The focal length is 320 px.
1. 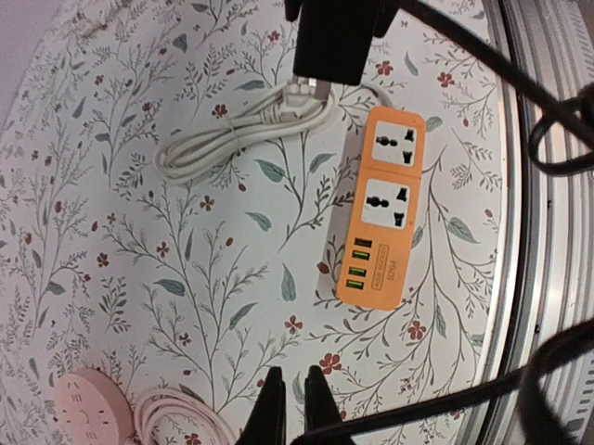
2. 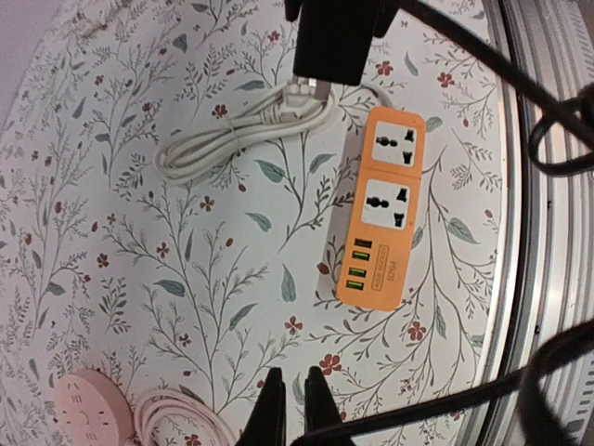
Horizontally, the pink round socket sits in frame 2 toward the left.
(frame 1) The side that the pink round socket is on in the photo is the left.
